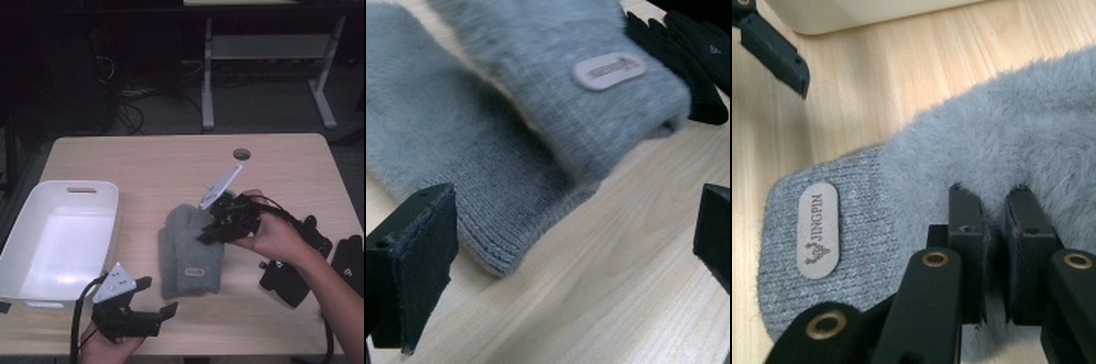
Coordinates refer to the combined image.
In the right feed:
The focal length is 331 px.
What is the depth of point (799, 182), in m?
0.230
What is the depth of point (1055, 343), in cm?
7.0
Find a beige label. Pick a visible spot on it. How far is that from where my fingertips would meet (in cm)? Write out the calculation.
Where the fingertips would meet: pixel (980, 201), depth ≈ 11.2 cm
Beige label: pixel (819, 228), depth ≈ 21.8 cm
Ahead = object depth − fingertip depth = 21.8 − 11.2 = 10.6 cm
Right of the fingertips ≈ -9.8 cm
Down from the fingertips ≈ 2.4 cm
Total distance = √(ahead² + right² + down²) = √(10.6² + (-9.8)² + 2.4²) = 14.6 cm
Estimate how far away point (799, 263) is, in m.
0.211
